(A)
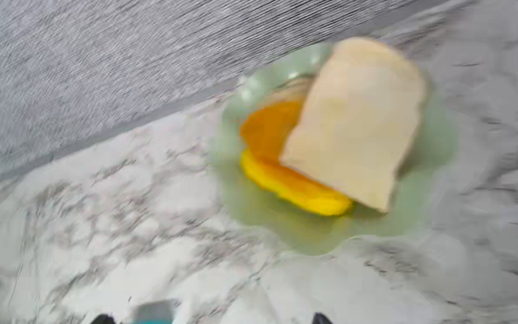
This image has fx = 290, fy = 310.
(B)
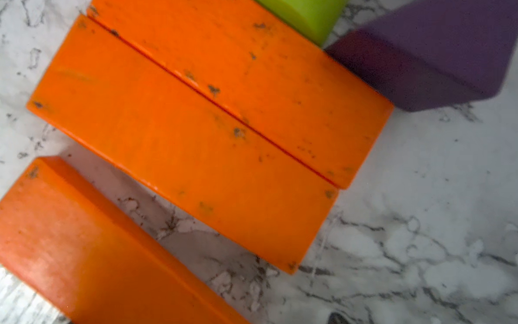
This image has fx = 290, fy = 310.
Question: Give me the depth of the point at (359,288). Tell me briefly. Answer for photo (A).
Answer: That's 292 mm.

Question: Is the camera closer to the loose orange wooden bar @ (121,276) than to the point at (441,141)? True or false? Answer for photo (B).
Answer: True

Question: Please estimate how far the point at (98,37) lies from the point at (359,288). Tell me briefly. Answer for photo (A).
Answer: Around 409 mm, point to point.

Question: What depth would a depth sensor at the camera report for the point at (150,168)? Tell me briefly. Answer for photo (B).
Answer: I'd say 79 mm.

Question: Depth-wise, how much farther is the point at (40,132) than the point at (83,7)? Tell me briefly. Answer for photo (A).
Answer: Depth difference is 139 mm.

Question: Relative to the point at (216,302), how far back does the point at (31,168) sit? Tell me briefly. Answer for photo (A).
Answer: The gap is 218 mm.

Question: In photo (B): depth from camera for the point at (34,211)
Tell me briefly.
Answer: 70 mm.

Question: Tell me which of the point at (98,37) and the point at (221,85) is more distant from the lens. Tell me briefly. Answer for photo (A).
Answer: The point at (221,85) sits farther back.

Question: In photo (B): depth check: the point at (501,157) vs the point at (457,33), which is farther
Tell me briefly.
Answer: The point at (501,157), by depth.

